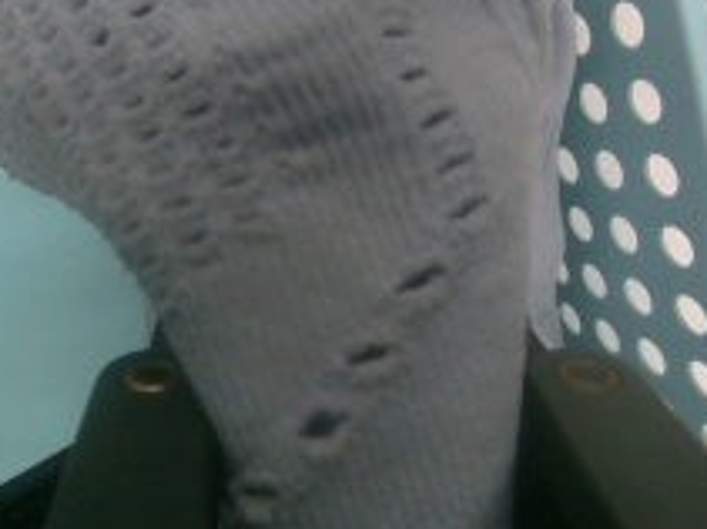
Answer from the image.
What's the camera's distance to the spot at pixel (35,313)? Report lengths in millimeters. 191
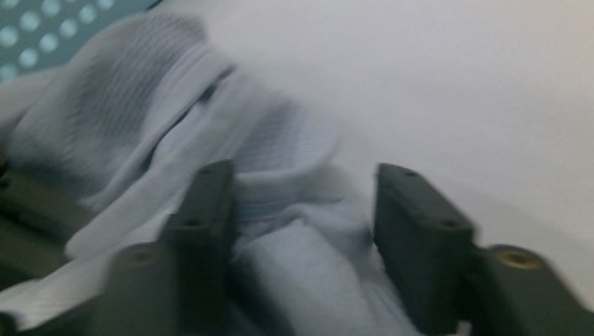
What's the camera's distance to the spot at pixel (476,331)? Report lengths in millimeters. 74
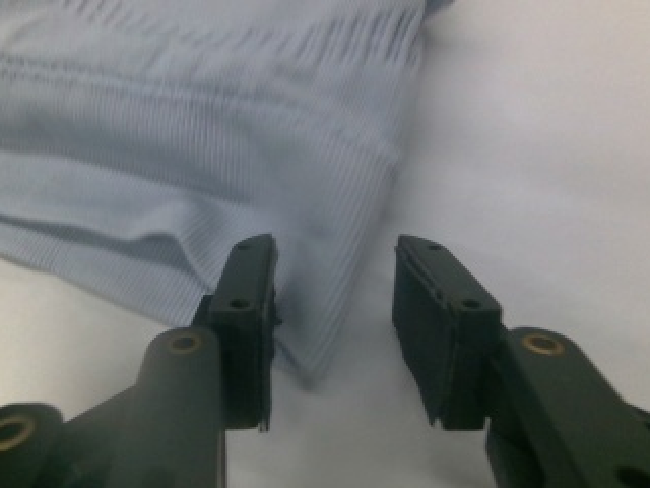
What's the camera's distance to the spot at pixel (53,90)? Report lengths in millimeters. 108
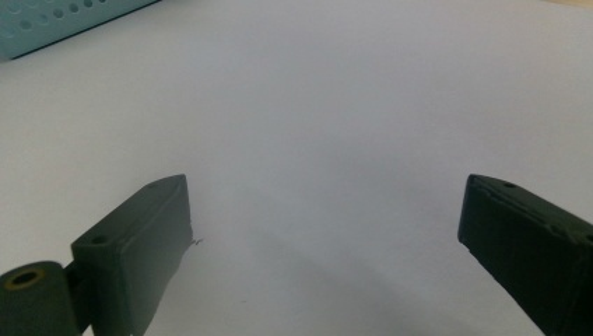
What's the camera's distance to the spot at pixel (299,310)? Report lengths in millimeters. 129
